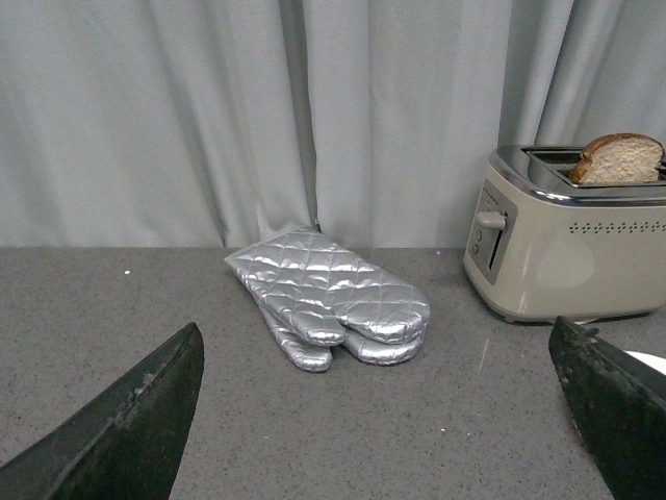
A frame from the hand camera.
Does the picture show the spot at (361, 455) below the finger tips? yes
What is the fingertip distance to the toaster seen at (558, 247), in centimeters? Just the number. 42.5
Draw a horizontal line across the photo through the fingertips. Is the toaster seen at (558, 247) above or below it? above
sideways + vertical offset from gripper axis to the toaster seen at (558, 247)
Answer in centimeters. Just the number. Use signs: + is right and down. [23.8, 15.1]
